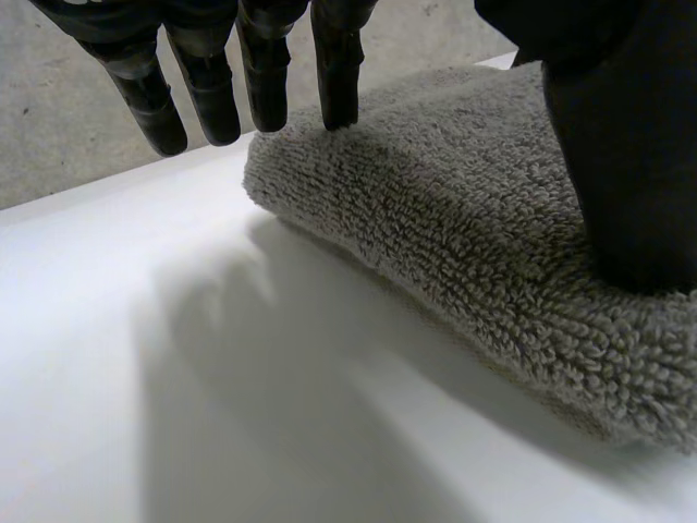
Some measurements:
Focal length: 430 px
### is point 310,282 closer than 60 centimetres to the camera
yes

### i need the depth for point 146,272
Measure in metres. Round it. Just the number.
0.34

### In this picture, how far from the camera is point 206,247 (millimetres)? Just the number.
363

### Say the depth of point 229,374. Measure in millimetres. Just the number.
242

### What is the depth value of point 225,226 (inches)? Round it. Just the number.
15

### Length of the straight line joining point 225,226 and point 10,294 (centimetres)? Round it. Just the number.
17

